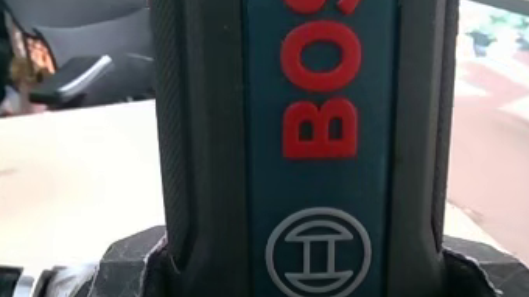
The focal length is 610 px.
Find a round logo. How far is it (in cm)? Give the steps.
Position in the image: (319, 252)
Edge pixels: (266, 256), (371, 256)
Apparent span = 371 − 266 = 105 px
True span ≈ 1.2 cm
Distance = focal length × true span / apparent span = 610 × 1.2 / 105 = 7.0 cm
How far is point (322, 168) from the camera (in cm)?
6.4
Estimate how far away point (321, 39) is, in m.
0.06
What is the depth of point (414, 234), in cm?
6.9
